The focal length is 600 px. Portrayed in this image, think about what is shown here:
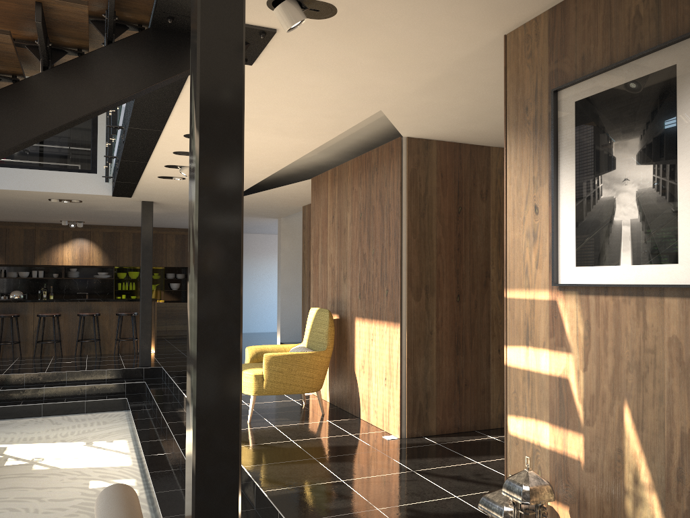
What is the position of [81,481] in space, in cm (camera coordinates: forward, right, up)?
(575, -253, -206)

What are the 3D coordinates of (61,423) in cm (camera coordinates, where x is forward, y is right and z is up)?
(811, -384, -212)

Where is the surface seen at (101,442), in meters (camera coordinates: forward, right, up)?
(7.14, -2.91, -2.10)

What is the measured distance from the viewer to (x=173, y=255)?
14648 millimetres

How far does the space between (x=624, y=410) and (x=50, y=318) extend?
10787mm

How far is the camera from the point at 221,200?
2.21 m

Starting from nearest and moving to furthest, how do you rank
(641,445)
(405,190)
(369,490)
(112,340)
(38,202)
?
(641,445) < (369,490) < (405,190) < (38,202) < (112,340)

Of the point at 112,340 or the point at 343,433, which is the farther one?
the point at 112,340

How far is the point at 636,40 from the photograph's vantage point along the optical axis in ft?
7.83

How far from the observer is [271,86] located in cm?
401

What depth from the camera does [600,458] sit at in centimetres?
253

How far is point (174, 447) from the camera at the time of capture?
237 inches

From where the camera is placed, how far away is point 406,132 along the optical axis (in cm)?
522

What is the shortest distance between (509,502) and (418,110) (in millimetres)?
2926

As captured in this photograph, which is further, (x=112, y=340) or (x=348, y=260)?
(x=112, y=340)

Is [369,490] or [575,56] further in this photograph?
[369,490]

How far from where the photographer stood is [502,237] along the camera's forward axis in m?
5.76

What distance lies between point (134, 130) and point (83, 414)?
5.22 meters

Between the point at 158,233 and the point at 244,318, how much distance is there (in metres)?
3.32

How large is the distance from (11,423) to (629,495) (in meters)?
8.09

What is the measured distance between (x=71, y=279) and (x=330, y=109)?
472 inches

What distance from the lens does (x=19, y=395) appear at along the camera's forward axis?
28.3 feet

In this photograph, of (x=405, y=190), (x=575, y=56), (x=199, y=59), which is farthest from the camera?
(x=405, y=190)
